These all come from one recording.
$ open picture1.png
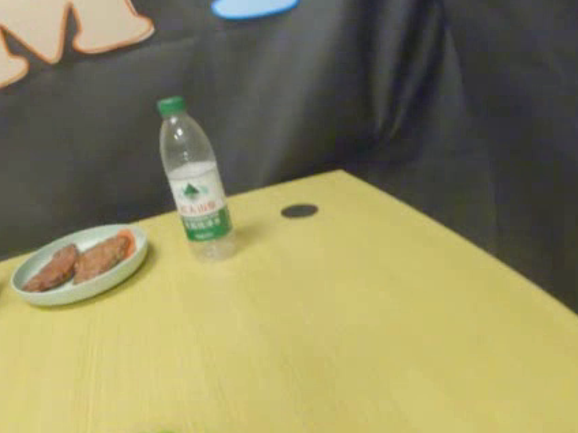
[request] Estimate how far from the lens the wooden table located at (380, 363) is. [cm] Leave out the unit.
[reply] 33.7
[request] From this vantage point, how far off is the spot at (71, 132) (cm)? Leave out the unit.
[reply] 77.8
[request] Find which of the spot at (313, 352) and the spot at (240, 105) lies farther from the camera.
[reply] spot at (240, 105)
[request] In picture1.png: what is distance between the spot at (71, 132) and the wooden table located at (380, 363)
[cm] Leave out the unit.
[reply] 73.2
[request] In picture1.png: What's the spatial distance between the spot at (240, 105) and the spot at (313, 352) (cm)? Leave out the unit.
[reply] 63.7
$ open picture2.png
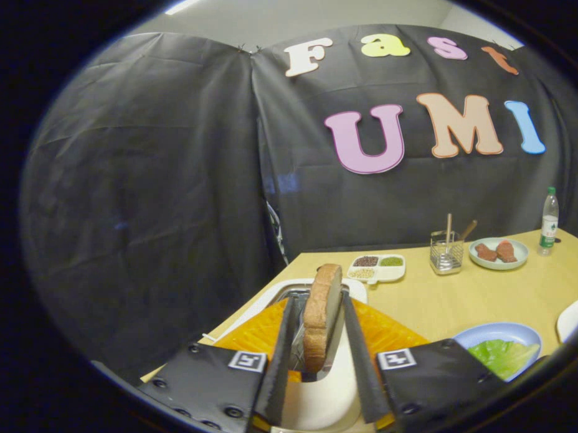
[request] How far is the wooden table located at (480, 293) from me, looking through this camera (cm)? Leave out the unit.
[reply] 25.9
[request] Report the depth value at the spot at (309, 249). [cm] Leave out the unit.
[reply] 89.3
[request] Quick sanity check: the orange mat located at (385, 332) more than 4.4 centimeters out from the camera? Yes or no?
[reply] Yes
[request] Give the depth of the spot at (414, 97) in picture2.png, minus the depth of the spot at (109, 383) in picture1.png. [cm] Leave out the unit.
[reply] 22.5
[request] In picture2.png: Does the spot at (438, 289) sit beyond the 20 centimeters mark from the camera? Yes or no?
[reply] Yes
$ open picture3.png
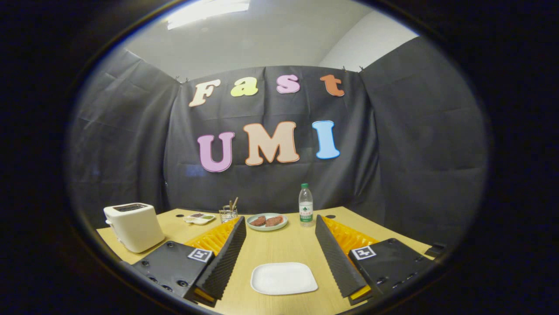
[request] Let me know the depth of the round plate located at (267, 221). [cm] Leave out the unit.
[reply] 65.8
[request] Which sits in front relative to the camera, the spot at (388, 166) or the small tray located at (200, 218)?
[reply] small tray located at (200, 218)
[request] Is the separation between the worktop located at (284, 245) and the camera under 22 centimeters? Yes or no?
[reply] No
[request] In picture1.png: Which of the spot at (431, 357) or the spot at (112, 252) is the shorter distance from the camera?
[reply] spot at (431, 357)
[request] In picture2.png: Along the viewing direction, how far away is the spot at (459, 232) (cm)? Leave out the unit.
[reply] 60.7
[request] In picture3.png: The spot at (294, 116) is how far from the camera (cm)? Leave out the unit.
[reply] 99.3
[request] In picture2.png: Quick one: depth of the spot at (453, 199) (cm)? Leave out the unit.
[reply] 59.9
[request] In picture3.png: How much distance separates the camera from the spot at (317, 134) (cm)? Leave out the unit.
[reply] 98.5
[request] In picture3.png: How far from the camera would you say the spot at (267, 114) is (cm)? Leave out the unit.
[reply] 98.9
